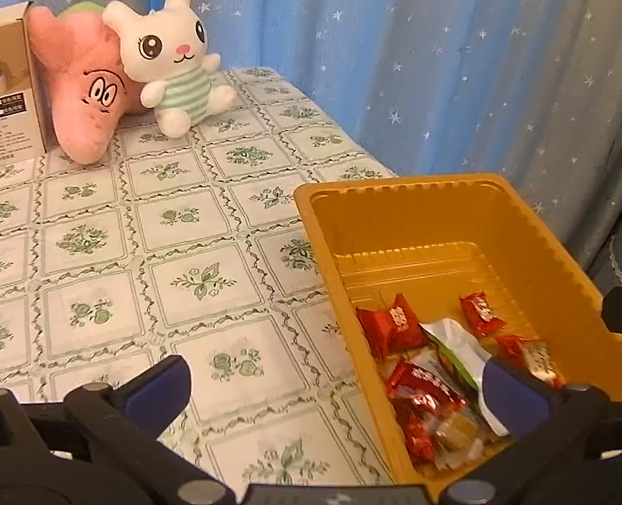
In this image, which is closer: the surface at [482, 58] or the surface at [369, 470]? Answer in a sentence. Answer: The surface at [369, 470] is closer to the camera.
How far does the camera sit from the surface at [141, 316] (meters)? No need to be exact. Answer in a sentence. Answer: I'd estimate 0.35m.
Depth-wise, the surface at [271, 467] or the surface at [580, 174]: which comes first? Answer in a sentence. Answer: Pretty sure it's the surface at [271, 467].
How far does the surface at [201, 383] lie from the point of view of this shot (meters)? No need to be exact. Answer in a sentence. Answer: I'd say 0.31m.
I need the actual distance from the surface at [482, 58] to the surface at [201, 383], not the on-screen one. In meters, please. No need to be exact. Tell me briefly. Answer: Roughly 0.87m.
